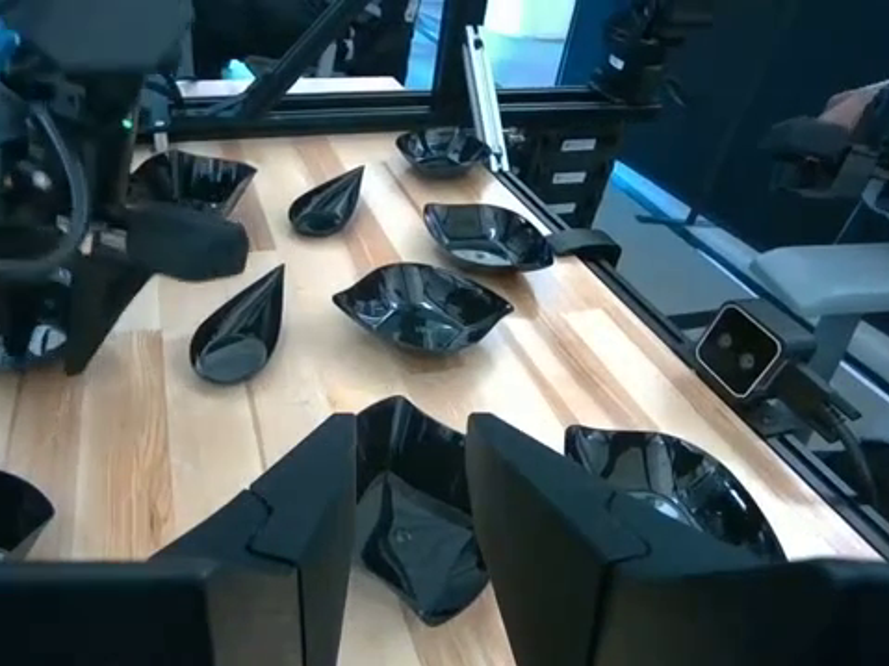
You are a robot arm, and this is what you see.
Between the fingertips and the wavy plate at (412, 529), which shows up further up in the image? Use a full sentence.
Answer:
In the image, the fingertips appear further up.
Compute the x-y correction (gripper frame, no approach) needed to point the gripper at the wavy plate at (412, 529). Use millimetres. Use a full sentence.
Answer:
To center the wavy plate at (412, 529) on the tool axis, the gripper moves 13 mm to the right and 118 mm down.
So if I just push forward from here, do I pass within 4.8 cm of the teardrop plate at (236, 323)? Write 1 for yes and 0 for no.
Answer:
0
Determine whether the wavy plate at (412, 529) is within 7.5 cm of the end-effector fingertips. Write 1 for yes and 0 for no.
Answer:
0
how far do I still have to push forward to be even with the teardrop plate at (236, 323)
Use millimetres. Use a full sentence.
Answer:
Looking down the gripper's axis, the fingertips are behind the teardrop plate at (236, 323) by 241 mm.
